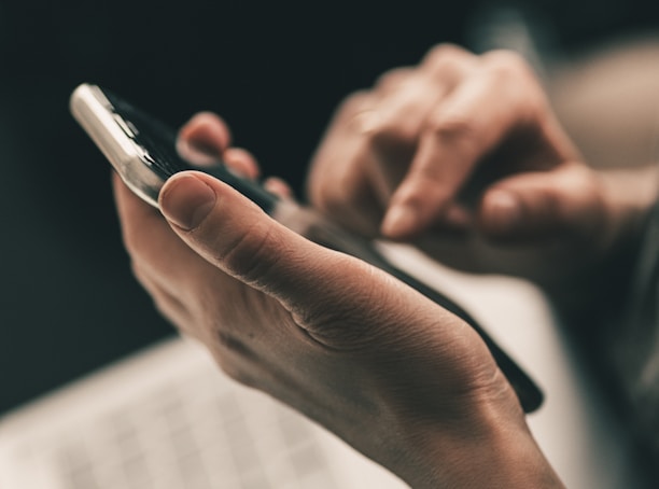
Q1. What's the camera depth reading for the black smartphone seen at <164, 158>?
(a) 24.0 centimeters
(b) 46.8 centimeters
(c) 12.3 centimeters
A1. (a)

Q2. What length does the black smartphone seen at <164, 158> have?
(a) 40.2 centimeters
(b) 7.8 centimeters
(c) 13.5 centimeters
(d) 23.3 centimeters
A2. (c)

